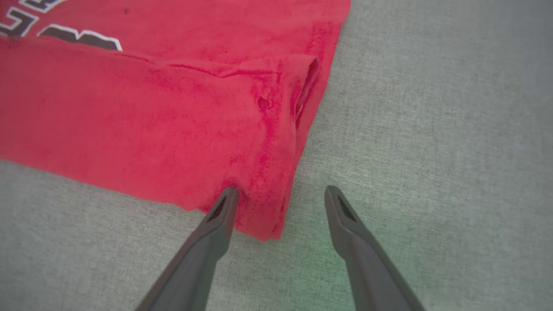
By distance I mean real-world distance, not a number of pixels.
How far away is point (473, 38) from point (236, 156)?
0.19m

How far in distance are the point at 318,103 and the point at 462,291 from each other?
13.3 centimetres

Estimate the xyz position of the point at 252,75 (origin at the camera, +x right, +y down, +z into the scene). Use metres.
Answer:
(-0.014, -0.048, 0.129)

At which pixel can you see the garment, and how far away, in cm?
(129,108), 13.0 cm

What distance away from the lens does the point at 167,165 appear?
121mm

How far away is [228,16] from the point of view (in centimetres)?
14.8

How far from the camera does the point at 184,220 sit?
4.83 inches

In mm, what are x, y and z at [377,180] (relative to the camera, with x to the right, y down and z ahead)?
(59, 15, 124)

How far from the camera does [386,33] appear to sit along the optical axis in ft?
0.51

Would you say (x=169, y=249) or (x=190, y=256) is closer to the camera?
(x=190, y=256)

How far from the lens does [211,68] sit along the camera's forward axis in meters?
0.13

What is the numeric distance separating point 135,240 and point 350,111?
152mm

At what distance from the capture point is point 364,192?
0.402 feet

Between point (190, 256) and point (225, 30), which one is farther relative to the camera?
point (225, 30)

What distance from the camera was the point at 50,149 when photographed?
12.8 cm

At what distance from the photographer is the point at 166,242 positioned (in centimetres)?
12.2

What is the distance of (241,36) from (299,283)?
0.16 metres
